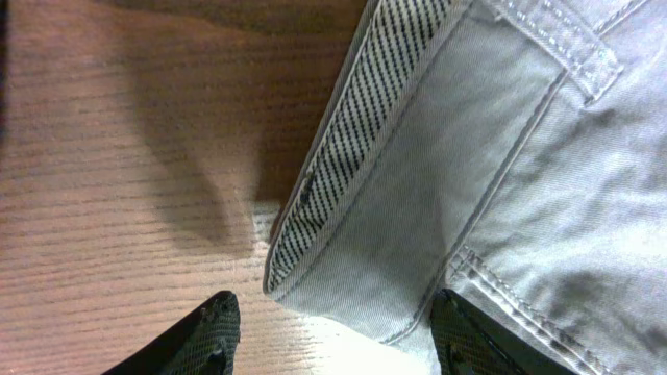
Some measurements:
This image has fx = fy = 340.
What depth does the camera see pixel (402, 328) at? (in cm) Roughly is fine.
11 centimeters
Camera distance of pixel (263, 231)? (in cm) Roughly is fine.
11 centimeters
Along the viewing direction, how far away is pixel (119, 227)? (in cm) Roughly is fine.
10 centimeters
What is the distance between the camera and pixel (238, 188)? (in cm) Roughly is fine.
10 centimeters
